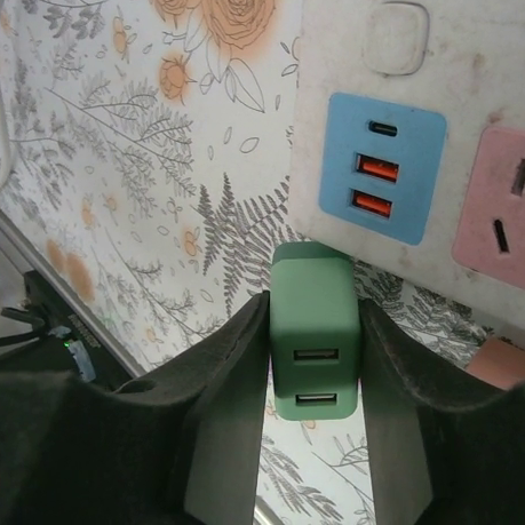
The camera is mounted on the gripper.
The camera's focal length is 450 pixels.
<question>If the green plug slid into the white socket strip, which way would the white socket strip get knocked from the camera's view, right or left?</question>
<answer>right</answer>
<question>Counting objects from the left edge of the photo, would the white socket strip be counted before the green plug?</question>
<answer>no</answer>
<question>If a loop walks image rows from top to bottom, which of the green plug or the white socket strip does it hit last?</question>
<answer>the green plug</answer>
